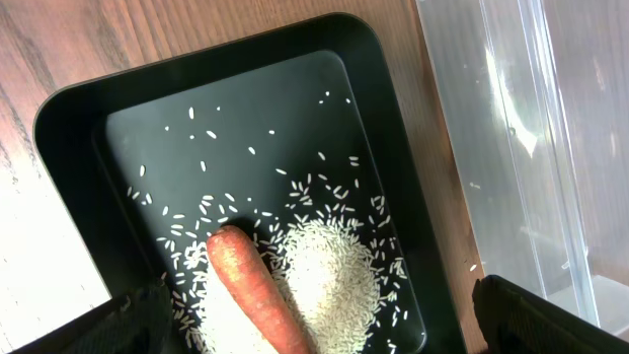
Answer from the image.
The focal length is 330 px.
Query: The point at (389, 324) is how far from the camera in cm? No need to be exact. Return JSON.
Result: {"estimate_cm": 26}
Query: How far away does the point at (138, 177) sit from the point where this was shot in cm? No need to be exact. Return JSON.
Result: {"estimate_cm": 20}
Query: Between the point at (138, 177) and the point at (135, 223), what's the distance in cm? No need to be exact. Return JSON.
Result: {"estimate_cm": 3}
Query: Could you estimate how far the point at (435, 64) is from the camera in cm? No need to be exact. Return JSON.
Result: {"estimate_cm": 24}
